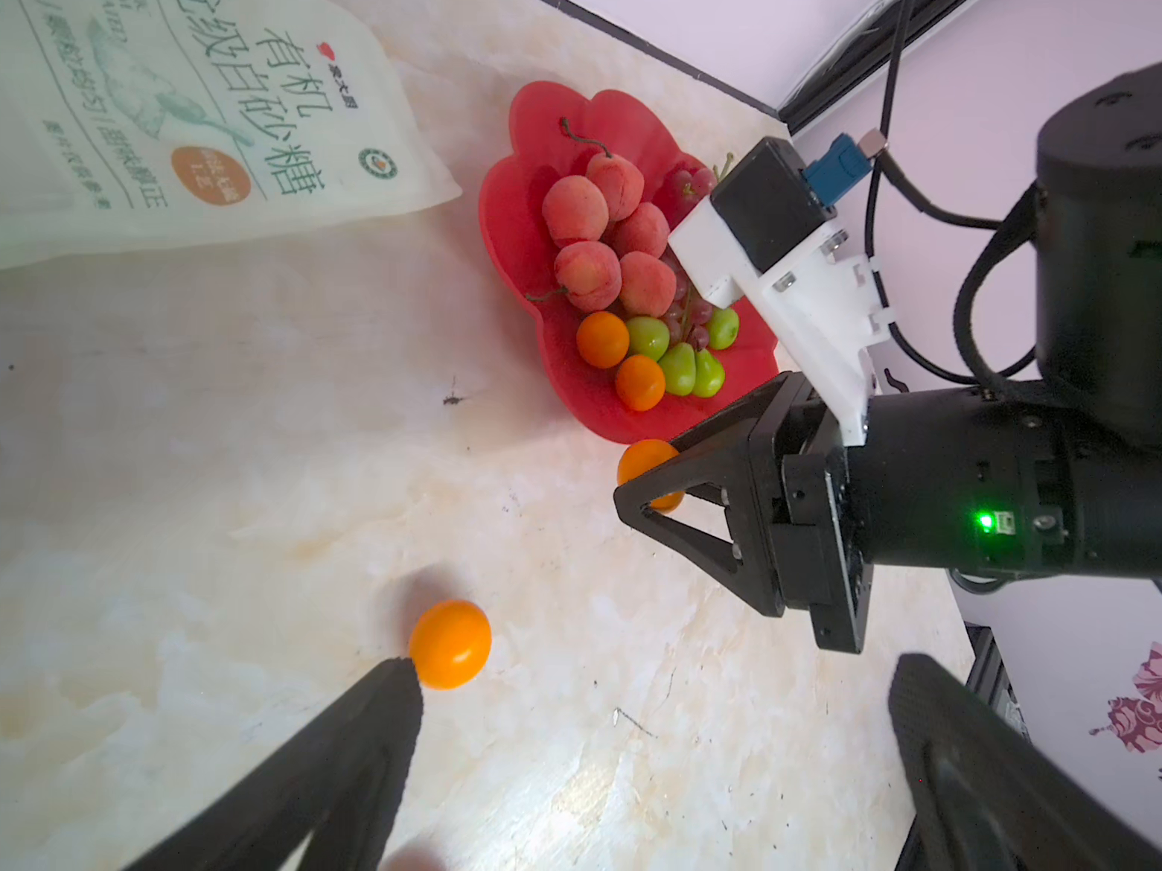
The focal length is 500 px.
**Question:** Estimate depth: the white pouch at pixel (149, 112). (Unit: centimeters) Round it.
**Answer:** 20 centimeters

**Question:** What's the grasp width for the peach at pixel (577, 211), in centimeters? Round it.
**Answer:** 4 centimeters

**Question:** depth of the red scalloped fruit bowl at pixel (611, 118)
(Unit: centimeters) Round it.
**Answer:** 34 centimeters

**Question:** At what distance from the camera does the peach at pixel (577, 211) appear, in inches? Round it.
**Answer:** 12 inches

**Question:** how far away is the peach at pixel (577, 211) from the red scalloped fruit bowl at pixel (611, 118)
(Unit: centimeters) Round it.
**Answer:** 8 centimeters

